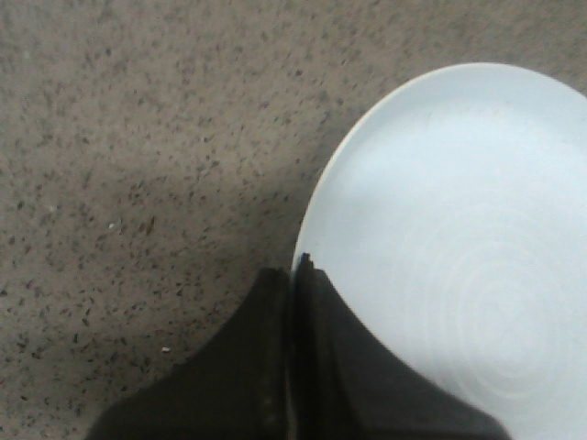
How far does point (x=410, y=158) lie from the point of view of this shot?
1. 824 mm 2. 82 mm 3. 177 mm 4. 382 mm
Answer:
3. 177 mm
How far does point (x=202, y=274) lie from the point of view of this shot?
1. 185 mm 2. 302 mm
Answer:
1. 185 mm
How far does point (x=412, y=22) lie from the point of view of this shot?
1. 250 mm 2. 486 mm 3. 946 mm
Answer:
1. 250 mm
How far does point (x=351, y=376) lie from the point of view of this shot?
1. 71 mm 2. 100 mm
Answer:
1. 71 mm
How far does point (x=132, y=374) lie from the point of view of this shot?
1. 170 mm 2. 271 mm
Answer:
1. 170 mm
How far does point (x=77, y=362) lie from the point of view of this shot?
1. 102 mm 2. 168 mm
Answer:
2. 168 mm
